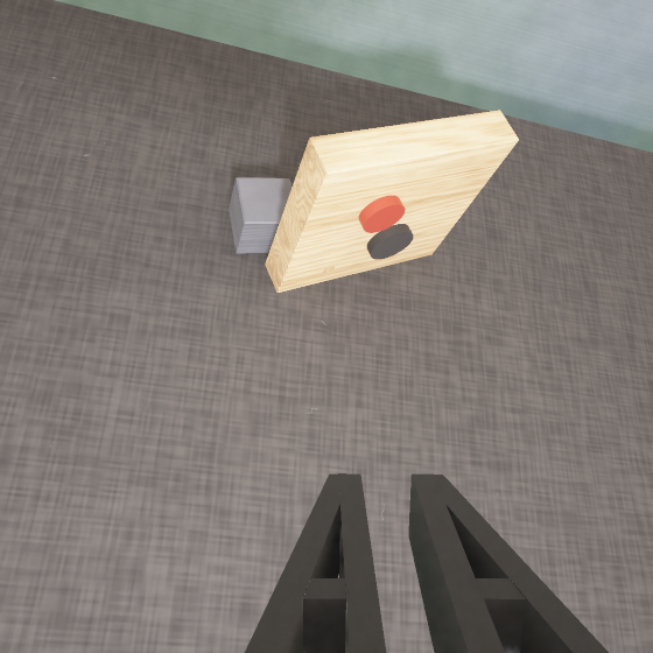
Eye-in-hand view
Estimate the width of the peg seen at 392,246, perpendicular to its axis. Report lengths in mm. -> ~32 millimetres
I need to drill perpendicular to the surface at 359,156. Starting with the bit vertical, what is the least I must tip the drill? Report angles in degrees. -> ~0°
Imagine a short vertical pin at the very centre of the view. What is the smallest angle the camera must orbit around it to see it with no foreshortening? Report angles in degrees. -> ~59°
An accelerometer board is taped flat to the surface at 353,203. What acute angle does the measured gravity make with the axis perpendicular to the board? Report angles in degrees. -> ~90°
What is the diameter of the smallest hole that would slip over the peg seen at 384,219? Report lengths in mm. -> ~28 millimetres
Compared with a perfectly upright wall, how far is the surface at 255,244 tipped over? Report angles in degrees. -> ~0°
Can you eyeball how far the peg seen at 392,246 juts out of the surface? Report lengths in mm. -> ~7 millimetres
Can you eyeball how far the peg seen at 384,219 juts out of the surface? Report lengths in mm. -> ~7 millimetres
